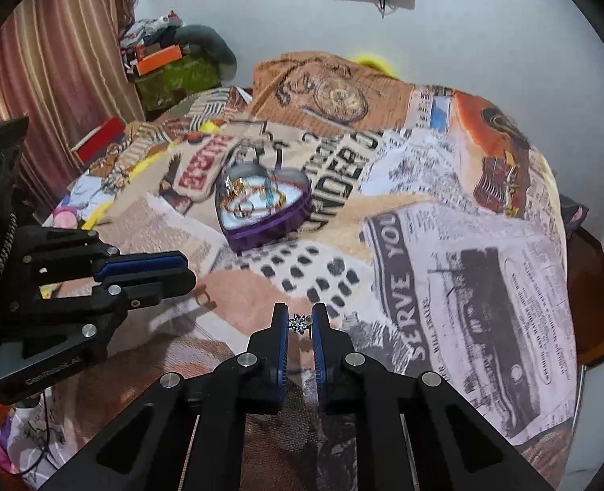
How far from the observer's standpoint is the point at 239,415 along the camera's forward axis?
5.6 cm

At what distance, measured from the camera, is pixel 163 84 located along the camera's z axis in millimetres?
1109

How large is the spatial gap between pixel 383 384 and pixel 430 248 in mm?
151

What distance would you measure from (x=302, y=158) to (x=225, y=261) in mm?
165

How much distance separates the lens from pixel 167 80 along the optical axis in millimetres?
1074

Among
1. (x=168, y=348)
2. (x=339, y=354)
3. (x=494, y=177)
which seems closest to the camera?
(x=339, y=354)

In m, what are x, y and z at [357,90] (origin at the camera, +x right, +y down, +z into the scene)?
(0.138, -0.381, 0.512)

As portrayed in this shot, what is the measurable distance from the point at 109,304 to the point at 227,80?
1881 mm

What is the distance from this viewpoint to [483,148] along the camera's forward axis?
40.0 centimetres

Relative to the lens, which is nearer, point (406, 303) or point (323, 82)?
point (406, 303)

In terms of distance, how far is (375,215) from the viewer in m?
0.206

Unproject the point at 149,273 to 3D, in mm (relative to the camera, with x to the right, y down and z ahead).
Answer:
(-83, 15, 116)

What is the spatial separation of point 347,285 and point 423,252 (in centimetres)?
7.2

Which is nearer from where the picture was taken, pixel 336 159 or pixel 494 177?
pixel 336 159

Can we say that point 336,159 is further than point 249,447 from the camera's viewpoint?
Yes

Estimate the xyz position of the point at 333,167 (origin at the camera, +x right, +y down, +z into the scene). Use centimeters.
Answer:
(4.0, -9.8, 29.7)

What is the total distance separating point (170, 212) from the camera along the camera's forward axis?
274 mm

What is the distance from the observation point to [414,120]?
0.495 meters

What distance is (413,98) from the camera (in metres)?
0.543

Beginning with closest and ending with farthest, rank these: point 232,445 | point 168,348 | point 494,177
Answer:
point 232,445 → point 168,348 → point 494,177

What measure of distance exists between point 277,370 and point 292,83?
571mm

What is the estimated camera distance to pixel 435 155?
1.029ft

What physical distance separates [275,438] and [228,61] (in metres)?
1.848
